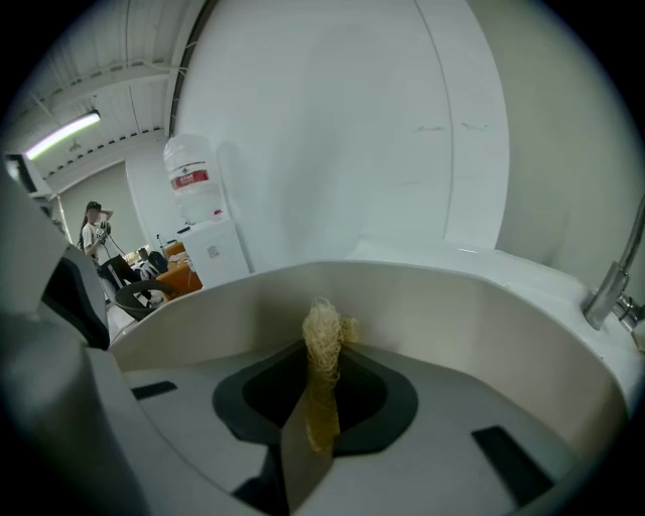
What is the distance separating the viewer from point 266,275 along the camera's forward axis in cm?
11.1

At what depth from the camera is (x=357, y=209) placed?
32.5 cm

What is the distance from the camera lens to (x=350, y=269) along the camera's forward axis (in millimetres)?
126

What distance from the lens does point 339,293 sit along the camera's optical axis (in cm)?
12.6

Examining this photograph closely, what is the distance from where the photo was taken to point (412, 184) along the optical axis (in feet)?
0.758

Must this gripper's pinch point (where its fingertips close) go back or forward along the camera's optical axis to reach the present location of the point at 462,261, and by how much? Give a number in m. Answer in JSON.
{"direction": "forward", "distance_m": 0.093}

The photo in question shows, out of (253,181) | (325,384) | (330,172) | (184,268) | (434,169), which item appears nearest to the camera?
(325,384)

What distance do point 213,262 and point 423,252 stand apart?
89.2 centimetres

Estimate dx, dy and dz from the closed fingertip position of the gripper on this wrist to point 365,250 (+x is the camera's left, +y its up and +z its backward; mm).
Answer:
(-94, 75, -181)

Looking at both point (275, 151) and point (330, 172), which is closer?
point (330, 172)

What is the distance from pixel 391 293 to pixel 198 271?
35.66 inches

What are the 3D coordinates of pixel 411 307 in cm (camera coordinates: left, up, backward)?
(-7.8, -3.9, -11.7)

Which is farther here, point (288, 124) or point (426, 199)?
point (288, 124)

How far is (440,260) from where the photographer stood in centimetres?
21.8

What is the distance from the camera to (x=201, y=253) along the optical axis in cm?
66.6

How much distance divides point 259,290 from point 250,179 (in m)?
0.616

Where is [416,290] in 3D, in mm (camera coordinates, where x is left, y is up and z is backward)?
(-80, -24, -113)

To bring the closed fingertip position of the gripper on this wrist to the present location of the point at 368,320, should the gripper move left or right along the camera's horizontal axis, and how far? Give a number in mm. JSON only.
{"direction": "right", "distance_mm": 47}

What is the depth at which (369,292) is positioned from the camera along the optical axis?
12.2 cm

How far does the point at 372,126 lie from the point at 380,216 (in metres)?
0.178

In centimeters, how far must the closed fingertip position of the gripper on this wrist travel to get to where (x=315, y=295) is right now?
3.2

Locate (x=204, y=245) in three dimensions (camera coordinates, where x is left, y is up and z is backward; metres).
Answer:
(0.589, 0.085, -0.664)

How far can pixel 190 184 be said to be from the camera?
21.60 inches

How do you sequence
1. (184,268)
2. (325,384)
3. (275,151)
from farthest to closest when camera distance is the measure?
1. (184,268)
2. (275,151)
3. (325,384)

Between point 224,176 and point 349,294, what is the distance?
95.3cm

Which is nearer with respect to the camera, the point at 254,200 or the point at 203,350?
the point at 203,350

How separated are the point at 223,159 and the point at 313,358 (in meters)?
0.969
